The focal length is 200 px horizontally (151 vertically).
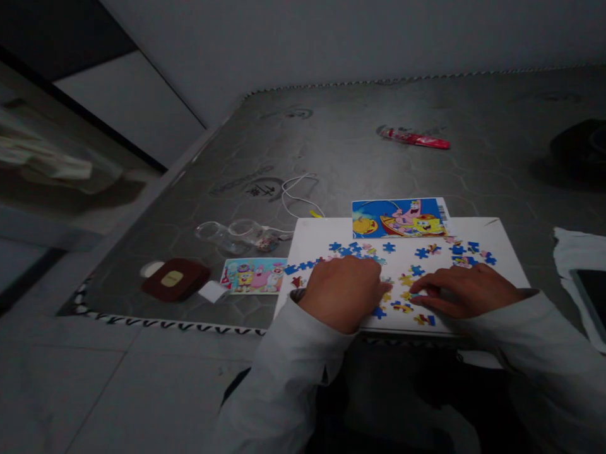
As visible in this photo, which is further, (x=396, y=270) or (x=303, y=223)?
(x=303, y=223)

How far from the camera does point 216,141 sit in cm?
88.5

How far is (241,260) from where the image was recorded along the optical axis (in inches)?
18.97

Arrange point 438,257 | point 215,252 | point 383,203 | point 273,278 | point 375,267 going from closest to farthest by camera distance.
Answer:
point 375,267
point 438,257
point 383,203
point 273,278
point 215,252

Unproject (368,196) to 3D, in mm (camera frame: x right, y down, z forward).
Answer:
(182, -111, 524)

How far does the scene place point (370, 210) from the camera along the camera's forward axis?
33.6 centimetres

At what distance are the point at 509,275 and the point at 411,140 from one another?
61.8cm

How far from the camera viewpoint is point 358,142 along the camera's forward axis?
0.687m

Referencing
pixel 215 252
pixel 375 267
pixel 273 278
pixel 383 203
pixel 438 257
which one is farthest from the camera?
pixel 215 252

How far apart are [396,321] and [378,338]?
140 mm

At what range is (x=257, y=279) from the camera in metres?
0.442

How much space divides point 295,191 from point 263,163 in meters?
0.232

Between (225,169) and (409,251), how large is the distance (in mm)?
704

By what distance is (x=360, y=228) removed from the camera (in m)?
0.322

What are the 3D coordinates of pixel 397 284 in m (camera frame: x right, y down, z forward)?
(0.134, 0.108, 0.258)

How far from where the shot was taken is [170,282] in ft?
1.589

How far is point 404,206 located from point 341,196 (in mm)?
243

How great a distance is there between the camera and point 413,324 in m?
0.225

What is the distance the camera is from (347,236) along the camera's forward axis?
0.320 metres

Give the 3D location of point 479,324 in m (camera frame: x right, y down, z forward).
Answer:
(0.166, 0.123, 0.156)

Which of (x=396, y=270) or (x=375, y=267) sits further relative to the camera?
(x=396, y=270)

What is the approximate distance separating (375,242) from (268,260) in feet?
0.832

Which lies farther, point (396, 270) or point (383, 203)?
point (383, 203)
